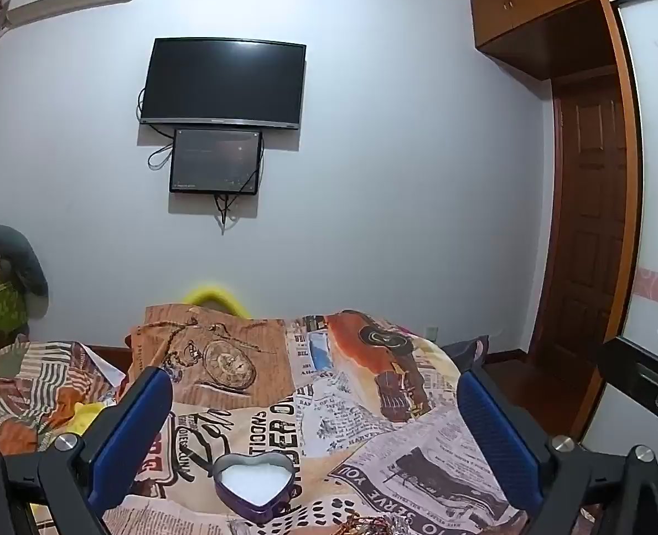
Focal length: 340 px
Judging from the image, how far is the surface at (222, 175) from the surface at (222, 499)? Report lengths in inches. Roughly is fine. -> 51 inches.
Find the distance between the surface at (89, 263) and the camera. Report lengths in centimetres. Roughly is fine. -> 135 centimetres.
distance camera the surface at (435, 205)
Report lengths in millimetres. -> 1765 millimetres.
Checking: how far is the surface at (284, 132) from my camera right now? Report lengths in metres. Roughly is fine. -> 1.49 metres.
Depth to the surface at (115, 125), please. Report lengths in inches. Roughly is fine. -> 50 inches.
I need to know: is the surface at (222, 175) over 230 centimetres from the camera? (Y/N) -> N.
